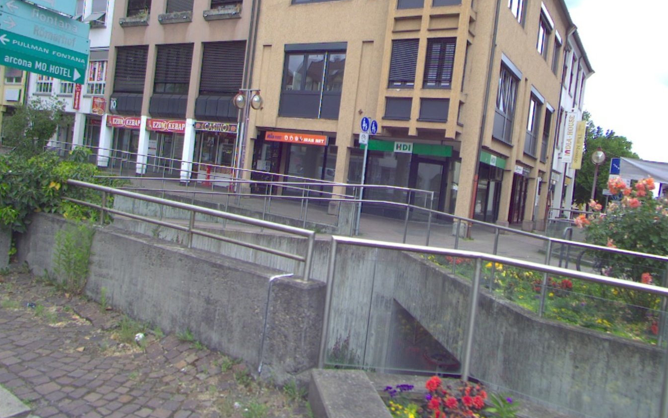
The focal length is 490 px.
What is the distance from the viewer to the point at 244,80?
2078 cm

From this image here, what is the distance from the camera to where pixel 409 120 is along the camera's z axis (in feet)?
51.3

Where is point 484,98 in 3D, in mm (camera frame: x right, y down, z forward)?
(4843, -3407, 15315)

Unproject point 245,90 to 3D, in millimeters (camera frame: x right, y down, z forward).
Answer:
(-3683, -4809, 20647)

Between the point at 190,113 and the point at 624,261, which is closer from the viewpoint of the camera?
the point at 624,261

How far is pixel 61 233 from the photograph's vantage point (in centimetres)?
457

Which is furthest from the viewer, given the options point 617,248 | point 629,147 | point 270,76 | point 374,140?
point 629,147

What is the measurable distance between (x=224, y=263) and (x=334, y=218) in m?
5.38

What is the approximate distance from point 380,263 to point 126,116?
2166 centimetres

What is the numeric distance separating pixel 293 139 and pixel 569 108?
17751 mm

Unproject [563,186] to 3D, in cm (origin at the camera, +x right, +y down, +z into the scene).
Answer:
(1451, -136, 3007)

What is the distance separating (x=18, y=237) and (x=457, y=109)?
40.6 ft

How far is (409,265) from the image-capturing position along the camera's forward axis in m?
9.37

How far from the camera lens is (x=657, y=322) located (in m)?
5.95

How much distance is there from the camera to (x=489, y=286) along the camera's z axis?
7058 millimetres

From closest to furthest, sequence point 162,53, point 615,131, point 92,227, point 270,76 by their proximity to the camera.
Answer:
1. point 92,227
2. point 270,76
3. point 162,53
4. point 615,131

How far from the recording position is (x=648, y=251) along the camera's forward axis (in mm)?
5602

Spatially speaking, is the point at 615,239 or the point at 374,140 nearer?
the point at 615,239

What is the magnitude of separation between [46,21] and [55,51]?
318mm

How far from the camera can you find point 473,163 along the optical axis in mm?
15241

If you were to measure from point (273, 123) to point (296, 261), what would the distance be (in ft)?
31.5

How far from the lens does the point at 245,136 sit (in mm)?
17846

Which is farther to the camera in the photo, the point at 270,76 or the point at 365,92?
the point at 270,76
